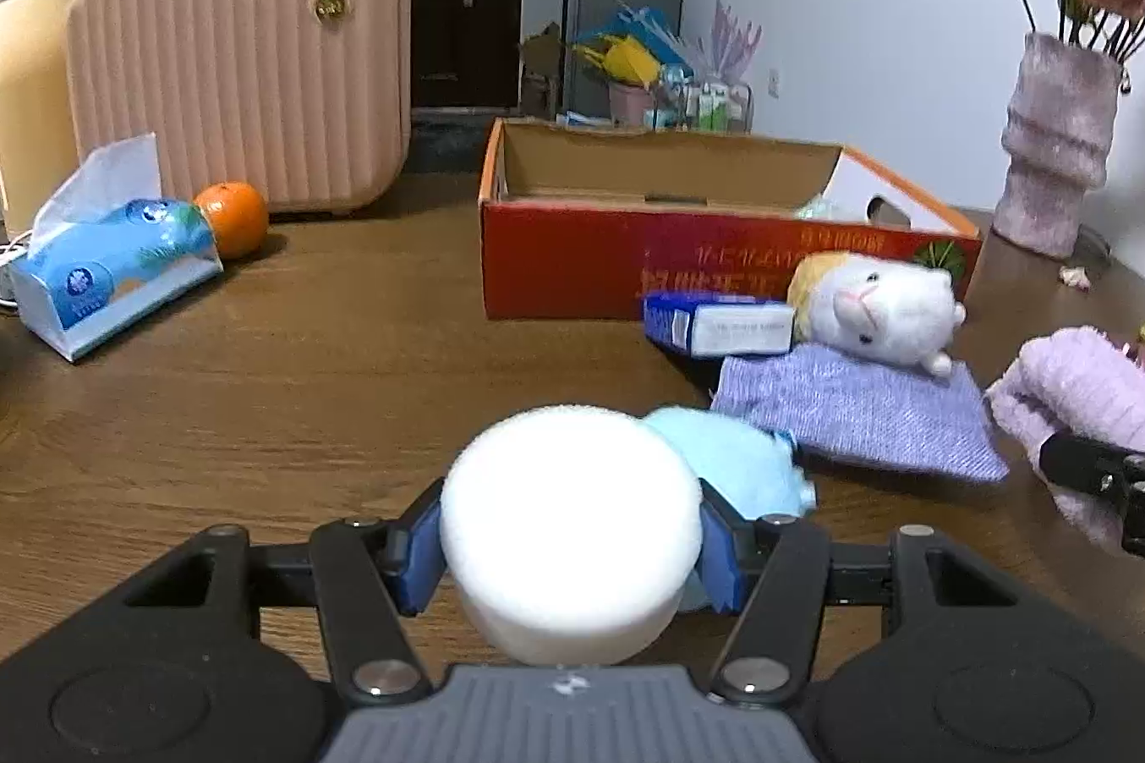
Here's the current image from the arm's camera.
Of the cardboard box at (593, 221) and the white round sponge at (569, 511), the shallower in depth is the white round sponge.
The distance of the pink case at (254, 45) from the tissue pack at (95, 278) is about 220 mm.
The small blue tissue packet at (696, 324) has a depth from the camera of 282 mm.
